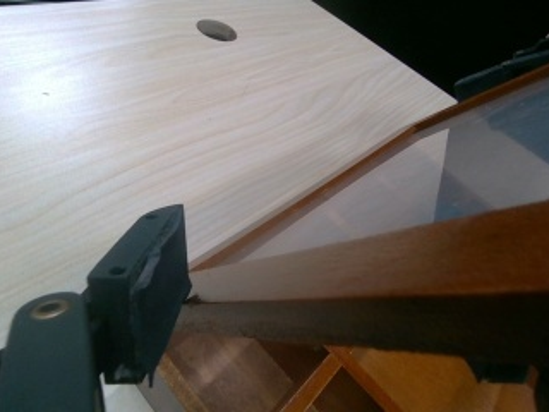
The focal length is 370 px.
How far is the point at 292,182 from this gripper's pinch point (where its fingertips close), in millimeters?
203

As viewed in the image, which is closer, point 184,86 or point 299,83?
point 184,86

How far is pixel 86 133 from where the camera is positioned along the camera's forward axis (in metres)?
0.28

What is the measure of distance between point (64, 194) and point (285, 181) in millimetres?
165

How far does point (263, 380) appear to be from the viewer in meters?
0.20

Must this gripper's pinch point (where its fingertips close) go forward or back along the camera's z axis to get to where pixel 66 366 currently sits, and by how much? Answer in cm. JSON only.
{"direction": "back", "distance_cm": 5.9}

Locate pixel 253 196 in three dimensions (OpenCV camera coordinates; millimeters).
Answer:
(-17, -7, 290)

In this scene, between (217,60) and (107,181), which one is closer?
(107,181)

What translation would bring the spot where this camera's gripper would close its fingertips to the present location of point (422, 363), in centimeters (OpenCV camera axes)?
(8.7, 9.1, 12.1)

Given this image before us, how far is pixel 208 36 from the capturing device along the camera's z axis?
1.406ft

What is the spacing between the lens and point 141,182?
0.26 metres

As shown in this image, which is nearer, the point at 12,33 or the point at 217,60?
the point at 12,33

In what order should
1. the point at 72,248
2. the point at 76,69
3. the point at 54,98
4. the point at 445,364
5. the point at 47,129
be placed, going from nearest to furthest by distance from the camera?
the point at 72,248 → the point at 445,364 → the point at 47,129 → the point at 54,98 → the point at 76,69

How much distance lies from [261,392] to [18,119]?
0.25m

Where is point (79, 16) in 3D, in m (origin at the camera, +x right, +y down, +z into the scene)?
(-0.198, -0.193, 0.370)

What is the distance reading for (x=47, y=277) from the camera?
20.0 centimetres

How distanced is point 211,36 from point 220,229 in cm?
27.6

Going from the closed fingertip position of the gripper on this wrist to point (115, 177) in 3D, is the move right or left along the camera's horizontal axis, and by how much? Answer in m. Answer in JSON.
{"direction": "left", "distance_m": 0.118}

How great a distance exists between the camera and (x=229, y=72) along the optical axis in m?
0.39

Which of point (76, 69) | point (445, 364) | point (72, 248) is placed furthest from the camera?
point (76, 69)

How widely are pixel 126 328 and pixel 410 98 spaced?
1.648ft

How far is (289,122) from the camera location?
1.211 ft

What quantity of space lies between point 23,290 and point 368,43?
55.6 cm

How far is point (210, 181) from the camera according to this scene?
0.29 m

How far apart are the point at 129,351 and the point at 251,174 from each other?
0.788ft

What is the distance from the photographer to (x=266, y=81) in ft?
1.33

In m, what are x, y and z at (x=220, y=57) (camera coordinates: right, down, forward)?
(-0.060, -0.163, 0.408)
